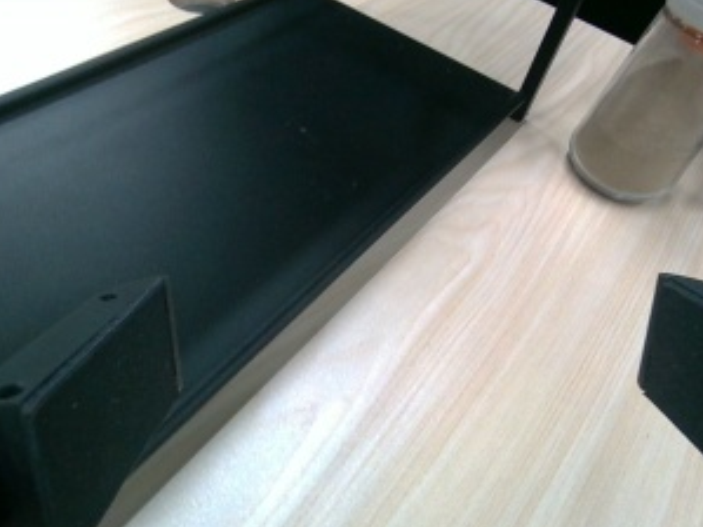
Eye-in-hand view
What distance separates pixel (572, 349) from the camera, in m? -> 0.236 m
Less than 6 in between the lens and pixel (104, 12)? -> no
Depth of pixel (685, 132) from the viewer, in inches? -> 10.7 in
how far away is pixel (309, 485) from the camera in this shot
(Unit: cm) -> 18.2 cm
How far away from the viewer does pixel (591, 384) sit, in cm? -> 22.4 cm
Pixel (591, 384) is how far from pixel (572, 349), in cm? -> 1.8 cm
